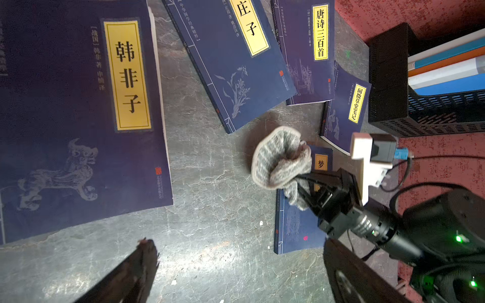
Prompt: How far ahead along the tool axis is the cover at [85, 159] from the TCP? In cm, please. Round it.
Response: 7 centimetres

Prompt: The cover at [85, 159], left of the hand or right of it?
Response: Left

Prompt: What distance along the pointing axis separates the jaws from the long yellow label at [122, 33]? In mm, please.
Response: 124 millimetres

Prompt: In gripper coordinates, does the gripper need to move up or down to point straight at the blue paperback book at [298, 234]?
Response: Down

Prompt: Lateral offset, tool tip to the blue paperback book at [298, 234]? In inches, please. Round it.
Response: 4 inches to the right

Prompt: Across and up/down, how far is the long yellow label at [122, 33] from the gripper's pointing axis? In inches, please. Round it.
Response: 4 inches to the left and 4 inches up

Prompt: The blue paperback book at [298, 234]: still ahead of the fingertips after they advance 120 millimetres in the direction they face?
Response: Yes

